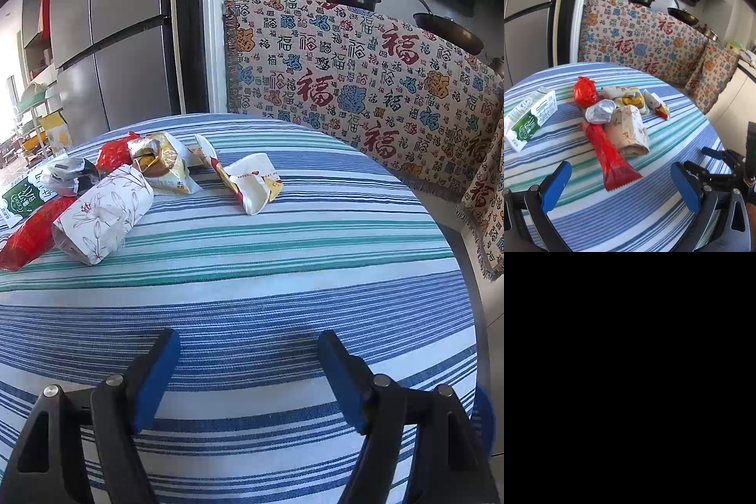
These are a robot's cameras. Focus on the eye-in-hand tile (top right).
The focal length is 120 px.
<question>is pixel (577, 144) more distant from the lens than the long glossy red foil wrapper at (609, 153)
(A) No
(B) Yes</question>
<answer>B</answer>
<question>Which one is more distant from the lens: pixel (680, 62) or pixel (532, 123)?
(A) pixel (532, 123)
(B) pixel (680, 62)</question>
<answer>B</answer>
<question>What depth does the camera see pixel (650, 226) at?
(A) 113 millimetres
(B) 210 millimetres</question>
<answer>A</answer>
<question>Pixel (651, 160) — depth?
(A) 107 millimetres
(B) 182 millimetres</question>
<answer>B</answer>
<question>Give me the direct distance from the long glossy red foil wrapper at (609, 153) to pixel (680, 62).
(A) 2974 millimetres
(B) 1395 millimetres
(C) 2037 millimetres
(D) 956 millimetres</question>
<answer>D</answer>
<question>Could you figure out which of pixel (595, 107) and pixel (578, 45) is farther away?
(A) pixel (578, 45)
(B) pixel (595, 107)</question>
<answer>A</answer>
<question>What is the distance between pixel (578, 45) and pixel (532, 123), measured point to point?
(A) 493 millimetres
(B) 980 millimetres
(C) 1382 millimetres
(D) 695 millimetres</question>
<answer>D</answer>
